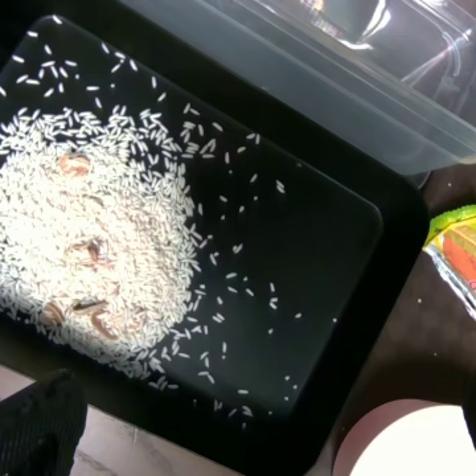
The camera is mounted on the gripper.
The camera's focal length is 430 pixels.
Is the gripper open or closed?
The gripper is open.
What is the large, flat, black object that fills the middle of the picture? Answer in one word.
Tray
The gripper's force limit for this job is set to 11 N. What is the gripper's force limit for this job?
The gripper's force limit is 11 N.
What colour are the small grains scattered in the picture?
White
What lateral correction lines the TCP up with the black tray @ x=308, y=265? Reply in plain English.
Measured left/right from the fingertips, the black tray @ x=308, y=265 sits 0.025 metres to the right.
